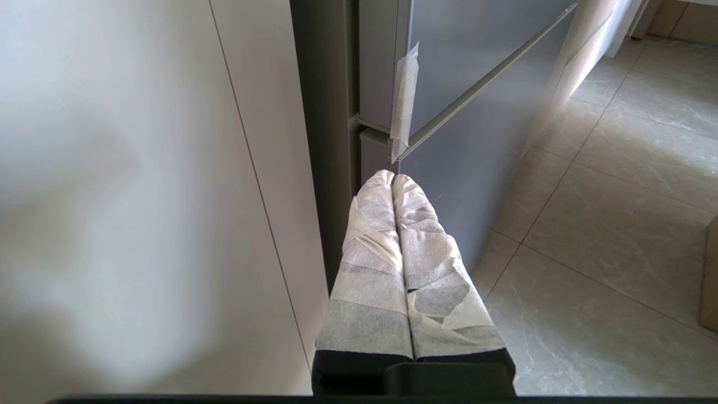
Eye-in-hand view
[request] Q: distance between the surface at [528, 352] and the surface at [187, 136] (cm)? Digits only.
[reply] 106.5
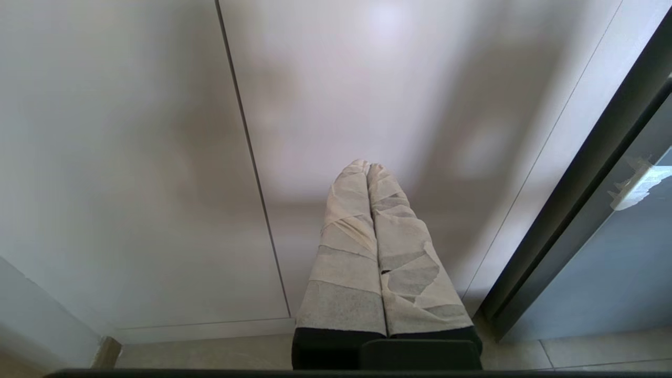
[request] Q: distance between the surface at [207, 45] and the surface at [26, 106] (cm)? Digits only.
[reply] 24.8
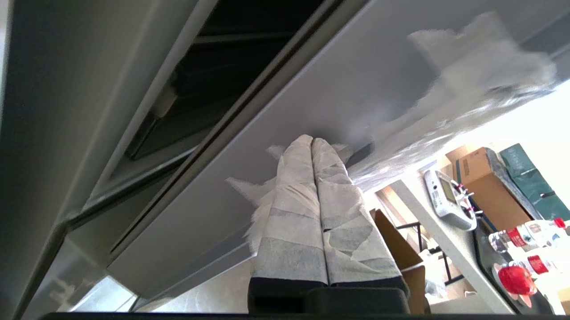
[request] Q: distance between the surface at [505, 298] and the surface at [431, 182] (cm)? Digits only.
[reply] 34.9
